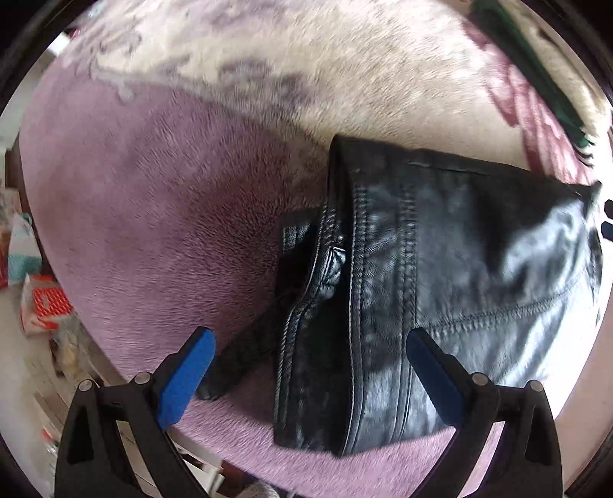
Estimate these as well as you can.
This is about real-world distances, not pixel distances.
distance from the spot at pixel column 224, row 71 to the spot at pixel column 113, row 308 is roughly 23.1 centimetres
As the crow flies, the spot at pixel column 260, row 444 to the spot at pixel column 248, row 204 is 19.8 centimetres.
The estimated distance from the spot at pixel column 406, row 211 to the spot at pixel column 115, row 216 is 22.3 centimetres.
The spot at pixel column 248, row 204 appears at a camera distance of 15.2 centimetres.
